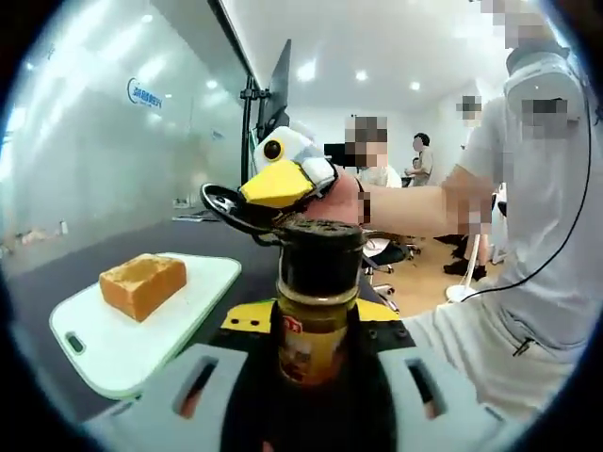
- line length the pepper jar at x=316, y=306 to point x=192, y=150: 1221 millimetres.
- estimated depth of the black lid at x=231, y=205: 94 millimetres.
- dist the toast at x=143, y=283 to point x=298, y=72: 2690 millimetres.
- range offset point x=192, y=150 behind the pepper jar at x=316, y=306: 913 millimetres.
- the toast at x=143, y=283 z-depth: 139 millimetres.
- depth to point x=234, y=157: 1721 millimetres.
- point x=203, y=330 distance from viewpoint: 141 millimetres.
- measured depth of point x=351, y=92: 2473 millimetres.
